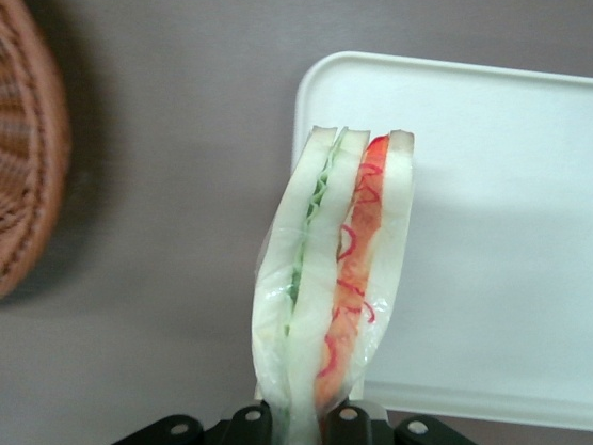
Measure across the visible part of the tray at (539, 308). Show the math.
Real span ≈ 26.9 cm
Edges: (474, 417), (509, 70)
Span in the image = sqrt((509 - 474)^2 + (417 - 70)^2) = 349 px
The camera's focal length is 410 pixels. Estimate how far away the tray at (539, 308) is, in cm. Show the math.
Depth = focal length * real span / span in the image = 410 * 26.9 / 349 = 31.6 cm
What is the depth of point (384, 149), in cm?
15.5
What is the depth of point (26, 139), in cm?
28.0
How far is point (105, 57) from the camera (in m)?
0.275
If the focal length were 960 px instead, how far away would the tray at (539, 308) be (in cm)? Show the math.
Depth = focal length * real span / span in the image = 960 * 26.9 / 349 = 74.0 cm
